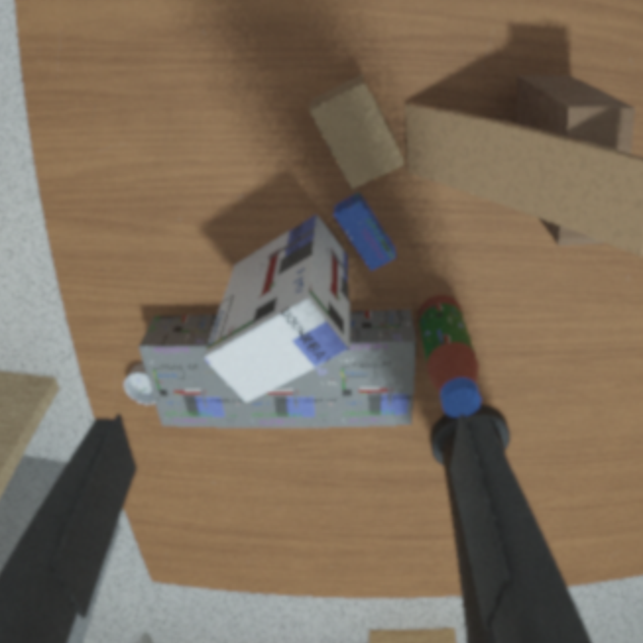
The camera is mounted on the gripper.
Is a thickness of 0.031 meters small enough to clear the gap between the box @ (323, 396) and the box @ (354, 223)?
Yes
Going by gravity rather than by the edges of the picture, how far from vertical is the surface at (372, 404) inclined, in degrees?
Roughly 90°
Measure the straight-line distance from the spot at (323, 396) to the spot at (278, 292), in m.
Roughly 0.155 meters
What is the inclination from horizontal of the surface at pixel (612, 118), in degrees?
Roughly 2°
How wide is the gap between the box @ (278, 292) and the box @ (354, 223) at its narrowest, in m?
Roughly 0.015 meters
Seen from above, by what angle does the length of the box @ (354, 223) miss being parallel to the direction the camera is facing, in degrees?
Roughly 35°
